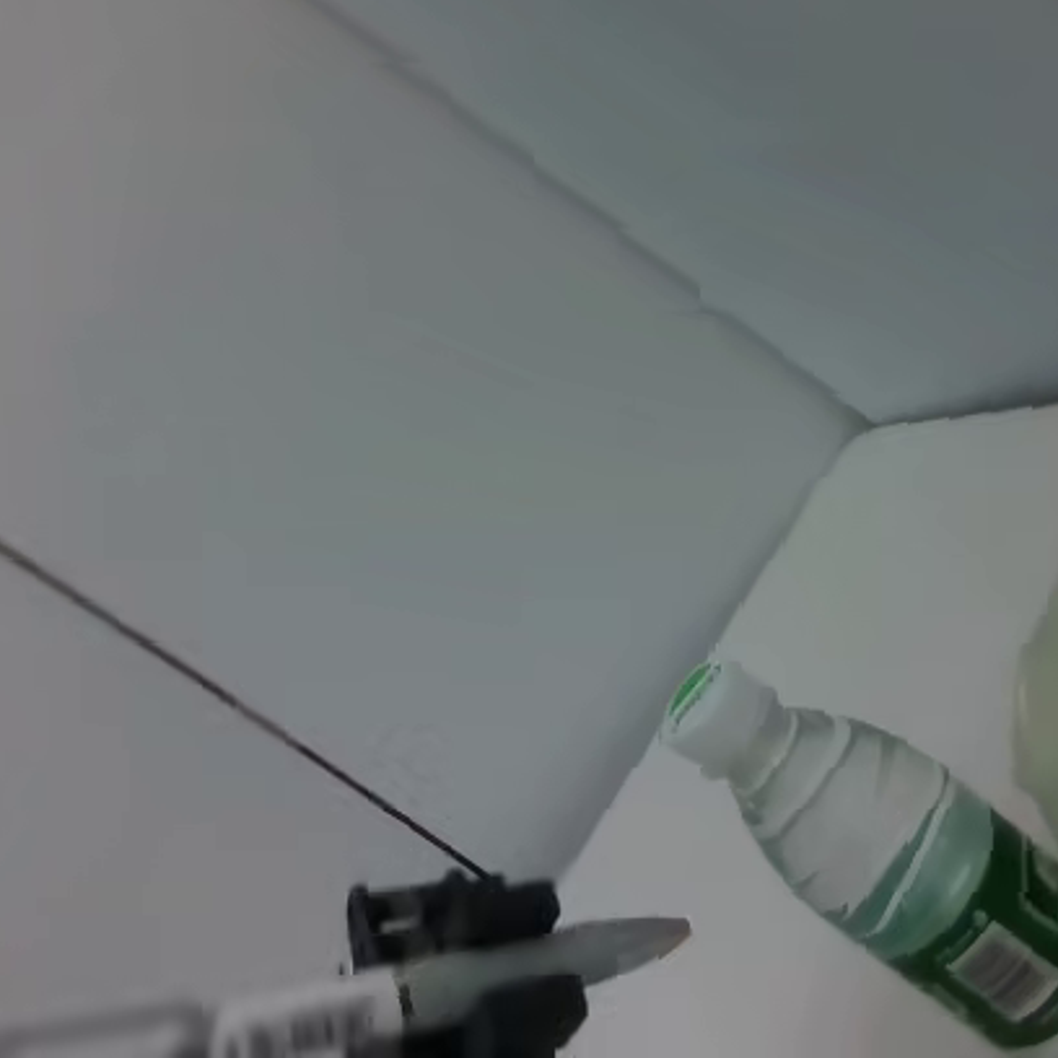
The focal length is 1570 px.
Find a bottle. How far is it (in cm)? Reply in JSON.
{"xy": [882, 844], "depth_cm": 46.7}
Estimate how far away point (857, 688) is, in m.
0.782
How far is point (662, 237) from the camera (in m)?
0.915
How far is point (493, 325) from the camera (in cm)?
93.0
